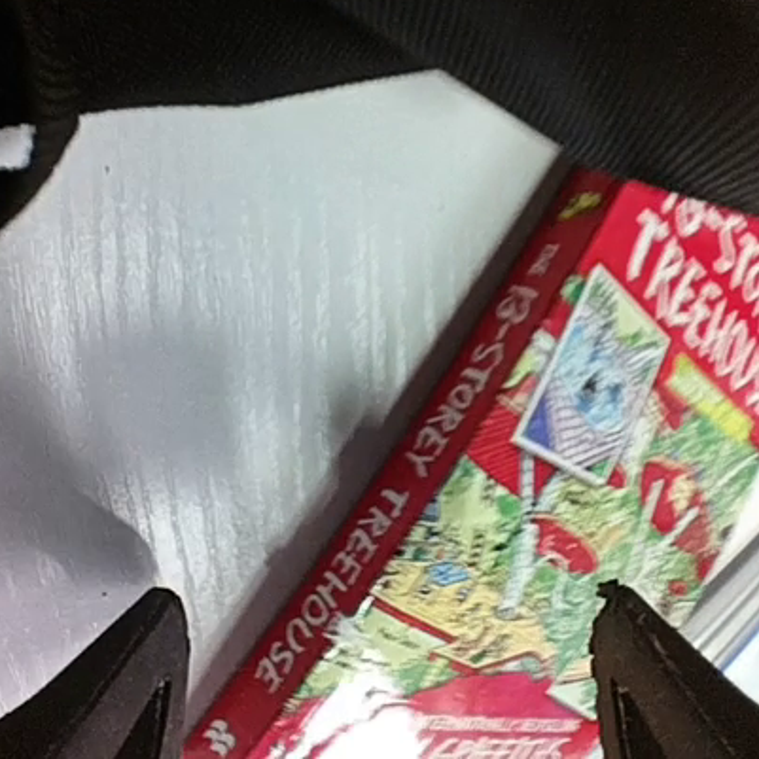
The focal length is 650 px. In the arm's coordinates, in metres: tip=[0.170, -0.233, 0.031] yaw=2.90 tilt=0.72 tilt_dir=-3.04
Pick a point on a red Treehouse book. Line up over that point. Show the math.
Red Treehouse book: at (585, 451)
Going straight down, the gripper lands at: (299, 537)
Gap right in the picture ≈ 0.060 m
Gap up in the picture ≈ 0.008 m
Picture right, in the arm's axes = (cos(yaw), sin(yaw)) = (cos(2.90), sin(2.90)) = (-0.971, 0.239)
Picture up, in the arm's axes = (-sin(yaw), cos(yaw)) = (-0.239, -0.971)
Move = gap right * picture right + gap up * picture up = 0.060 * (-0.971, 0.239) + 0.008 * (-0.239, -0.971) = (-0.060, 0.007) m
New position = tip + move = (0.170, -0.233) + (-0.060, 0.007) = (0.110, -0.226) m
Distance to move = sqrt((-0.060)^2 + 0.007^2) = 0.060 m
Already lined up (within 0.02 m)? 0.060 >= 0.02, so no
